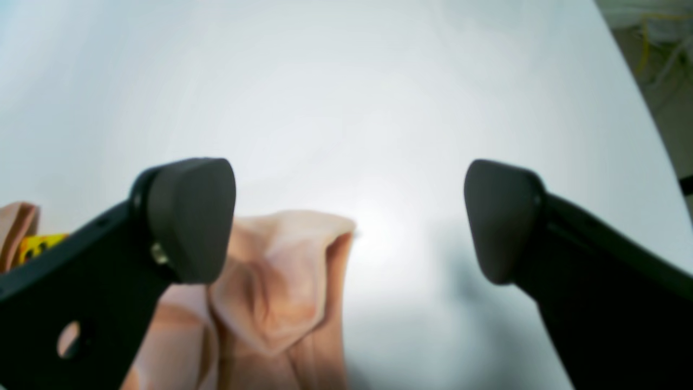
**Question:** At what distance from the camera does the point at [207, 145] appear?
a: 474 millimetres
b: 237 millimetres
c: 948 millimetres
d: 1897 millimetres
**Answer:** b

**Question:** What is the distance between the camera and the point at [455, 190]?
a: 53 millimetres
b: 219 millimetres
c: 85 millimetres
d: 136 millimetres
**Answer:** b

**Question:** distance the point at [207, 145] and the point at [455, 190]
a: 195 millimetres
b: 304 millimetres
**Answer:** a

